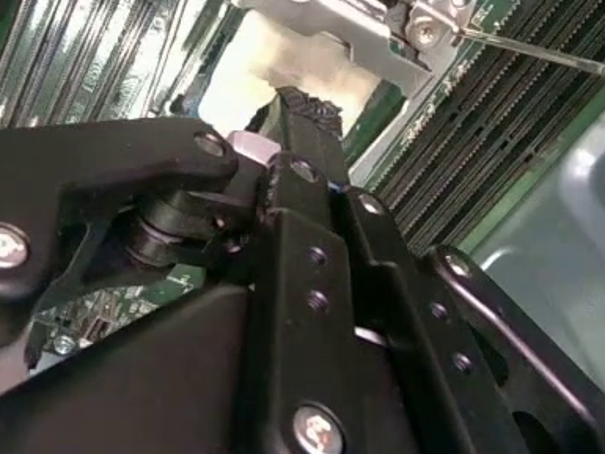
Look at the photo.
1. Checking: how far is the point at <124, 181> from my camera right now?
9.1cm.
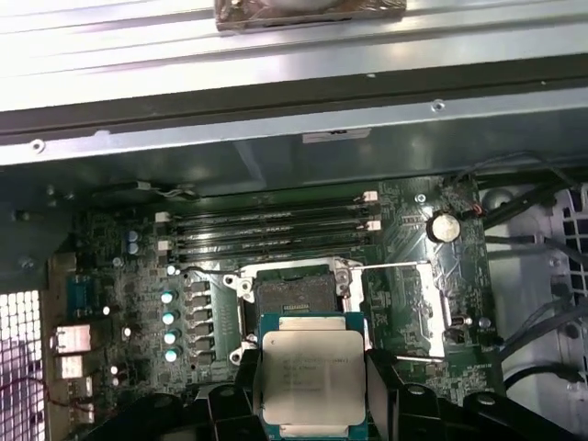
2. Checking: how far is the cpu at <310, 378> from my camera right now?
15.2cm.
